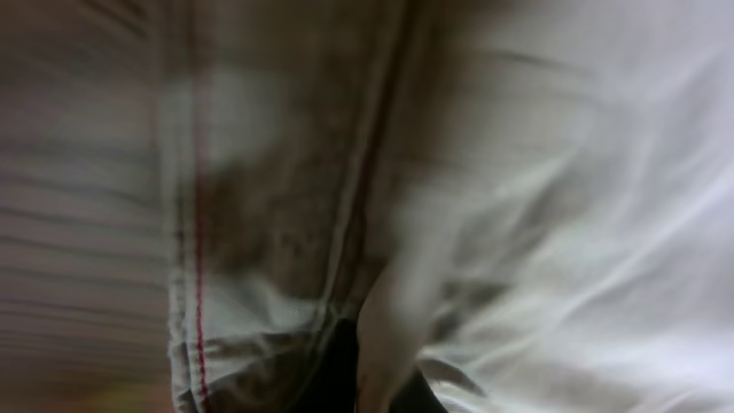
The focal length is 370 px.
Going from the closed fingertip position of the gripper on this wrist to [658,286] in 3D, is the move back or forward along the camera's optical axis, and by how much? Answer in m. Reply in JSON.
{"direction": "forward", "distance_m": 0.045}

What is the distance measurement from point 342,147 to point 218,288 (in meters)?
0.049

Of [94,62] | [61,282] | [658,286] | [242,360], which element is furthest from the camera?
[658,286]

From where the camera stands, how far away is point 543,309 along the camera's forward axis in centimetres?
13.1

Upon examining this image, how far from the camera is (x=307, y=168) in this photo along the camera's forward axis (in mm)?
83

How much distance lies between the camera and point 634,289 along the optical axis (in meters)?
0.139

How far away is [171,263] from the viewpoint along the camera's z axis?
0.290 ft

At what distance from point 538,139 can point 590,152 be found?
1.8cm

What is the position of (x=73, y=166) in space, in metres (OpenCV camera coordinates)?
(-0.057, -0.008, 0.071)

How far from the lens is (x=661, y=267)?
135 mm

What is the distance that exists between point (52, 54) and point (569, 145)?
11.3 centimetres

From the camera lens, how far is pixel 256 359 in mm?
107

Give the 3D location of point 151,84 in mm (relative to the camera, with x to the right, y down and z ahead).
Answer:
(-40, -23, 67)

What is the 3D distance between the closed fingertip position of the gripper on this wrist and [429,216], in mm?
36

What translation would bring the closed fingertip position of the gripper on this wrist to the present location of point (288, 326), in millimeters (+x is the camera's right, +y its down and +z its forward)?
(-21, -1, 7)

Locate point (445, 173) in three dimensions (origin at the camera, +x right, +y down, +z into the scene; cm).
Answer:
(2.0, -0.9, 9.4)

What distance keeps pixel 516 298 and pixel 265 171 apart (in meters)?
0.092

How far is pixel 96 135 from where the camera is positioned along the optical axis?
0.069m

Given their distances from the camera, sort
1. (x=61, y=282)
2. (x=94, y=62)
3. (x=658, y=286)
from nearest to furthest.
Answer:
(x=94, y=62) < (x=61, y=282) < (x=658, y=286)

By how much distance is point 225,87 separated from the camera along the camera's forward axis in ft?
0.231

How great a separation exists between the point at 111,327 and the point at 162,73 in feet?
0.225

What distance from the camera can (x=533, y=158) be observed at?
99 millimetres

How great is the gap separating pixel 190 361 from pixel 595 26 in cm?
13.4

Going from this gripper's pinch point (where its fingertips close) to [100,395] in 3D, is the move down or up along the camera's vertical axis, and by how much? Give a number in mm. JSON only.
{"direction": "down", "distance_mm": 21}

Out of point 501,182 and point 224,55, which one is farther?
point 501,182

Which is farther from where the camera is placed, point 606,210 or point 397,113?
point 606,210
